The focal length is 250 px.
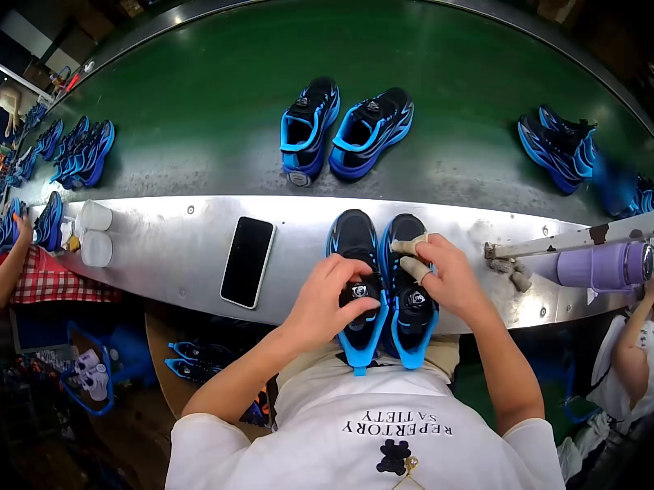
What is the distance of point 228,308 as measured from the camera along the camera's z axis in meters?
0.439

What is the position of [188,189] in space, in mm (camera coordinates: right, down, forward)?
(-314, -124, 499)

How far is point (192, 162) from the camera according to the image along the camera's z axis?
0.503 meters

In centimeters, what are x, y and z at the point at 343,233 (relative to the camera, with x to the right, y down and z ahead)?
(2.5, -1.8, 38.7)

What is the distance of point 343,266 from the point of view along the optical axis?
0.290 m

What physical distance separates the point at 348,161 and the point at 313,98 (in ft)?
0.451

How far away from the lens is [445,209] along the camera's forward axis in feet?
2.798

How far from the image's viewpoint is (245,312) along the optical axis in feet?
1.432

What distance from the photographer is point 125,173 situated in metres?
0.533

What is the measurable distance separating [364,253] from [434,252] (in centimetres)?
10.7

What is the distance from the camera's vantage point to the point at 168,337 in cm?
69.7

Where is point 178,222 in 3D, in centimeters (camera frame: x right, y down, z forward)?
(-31.6, -4.6, 47.0)

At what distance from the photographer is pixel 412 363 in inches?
12.16

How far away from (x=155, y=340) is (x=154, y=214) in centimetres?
45.8

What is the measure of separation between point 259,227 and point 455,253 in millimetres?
320

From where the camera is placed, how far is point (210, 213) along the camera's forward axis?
0.467 m

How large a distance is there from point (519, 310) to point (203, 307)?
0.640 m

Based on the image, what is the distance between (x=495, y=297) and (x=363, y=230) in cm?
30.3
